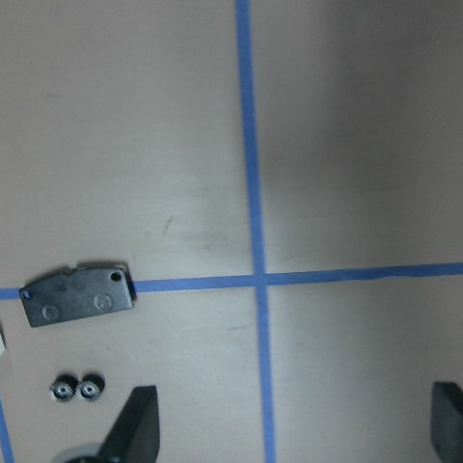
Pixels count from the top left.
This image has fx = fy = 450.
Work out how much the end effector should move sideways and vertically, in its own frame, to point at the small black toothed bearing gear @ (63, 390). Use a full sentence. To center the small black toothed bearing gear @ (63, 390) on the tool axis, the gripper moves 185 mm left and 106 mm down.
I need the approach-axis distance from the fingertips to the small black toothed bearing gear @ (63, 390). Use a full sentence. Along where the gripper points, the separation between its tips and the small black toothed bearing gear @ (63, 390) is 225 mm.
